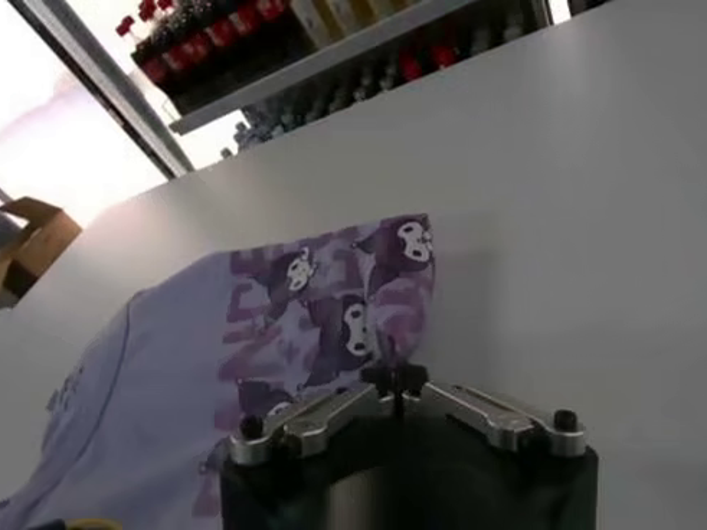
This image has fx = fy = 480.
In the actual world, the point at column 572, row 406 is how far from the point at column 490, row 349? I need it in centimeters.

4.7 centimeters

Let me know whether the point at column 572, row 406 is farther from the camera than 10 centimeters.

yes

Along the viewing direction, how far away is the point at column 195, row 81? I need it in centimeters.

117.7 centimeters

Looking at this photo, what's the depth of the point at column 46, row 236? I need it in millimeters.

2464 millimeters

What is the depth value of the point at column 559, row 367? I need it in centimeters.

19.9 centimeters

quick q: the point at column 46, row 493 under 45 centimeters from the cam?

yes

